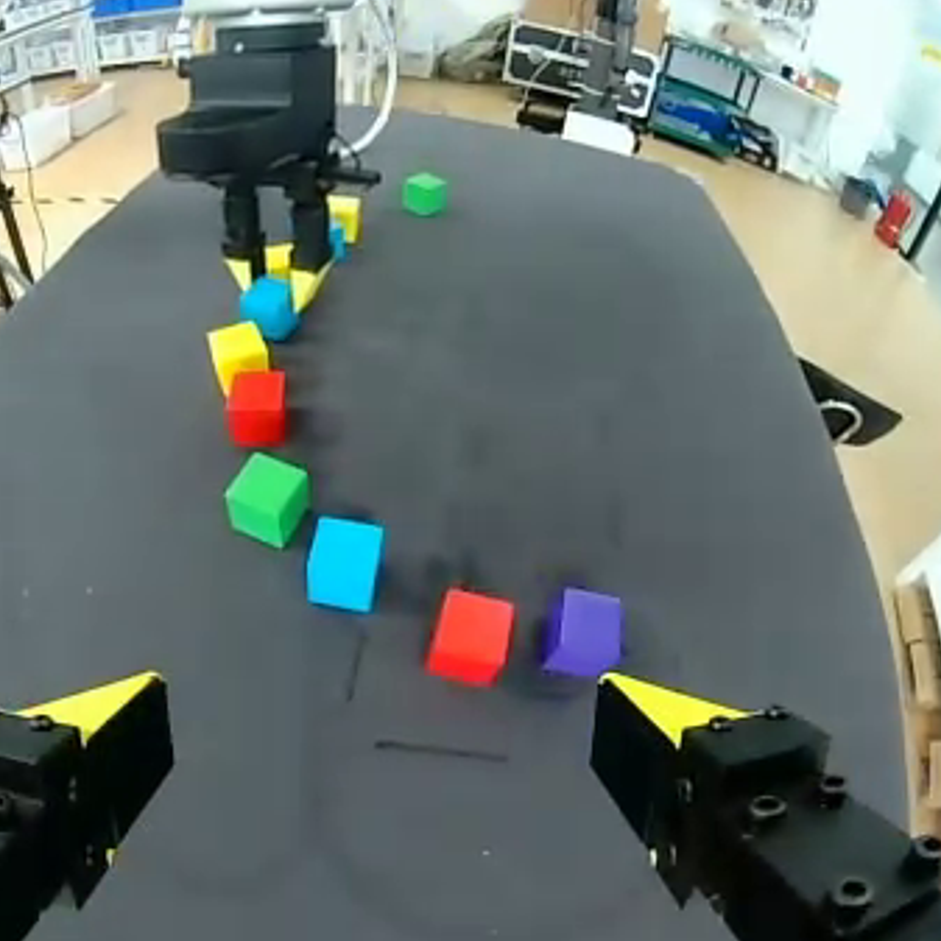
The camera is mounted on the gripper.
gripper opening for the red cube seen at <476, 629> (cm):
3.2
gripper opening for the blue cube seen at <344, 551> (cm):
2.9
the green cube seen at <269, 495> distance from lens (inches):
10.8
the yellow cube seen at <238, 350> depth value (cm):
33.5
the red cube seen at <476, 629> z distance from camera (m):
0.240
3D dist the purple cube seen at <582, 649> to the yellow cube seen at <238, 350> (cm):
24.9
